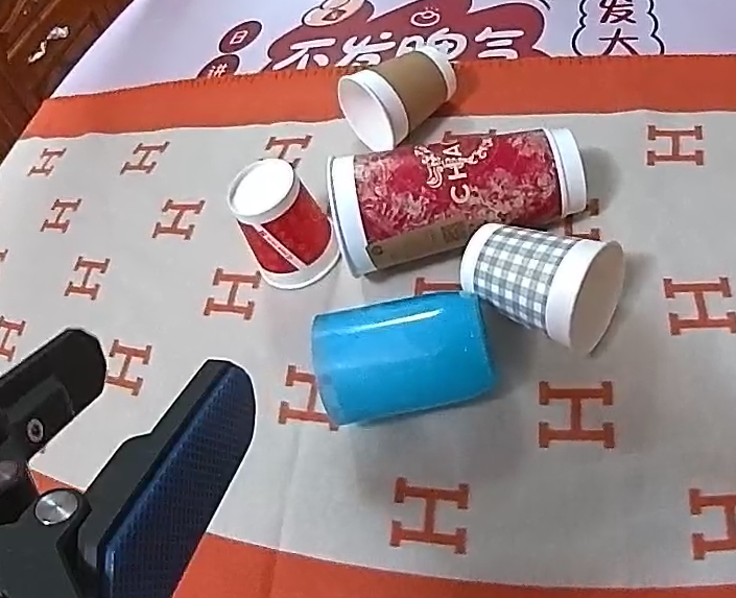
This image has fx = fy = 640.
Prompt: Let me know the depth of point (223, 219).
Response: 57.1 centimeters

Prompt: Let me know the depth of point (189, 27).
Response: 81.4 centimeters

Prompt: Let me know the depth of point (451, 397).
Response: 38.8 centimeters

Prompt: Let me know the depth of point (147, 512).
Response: 9.6 centimeters

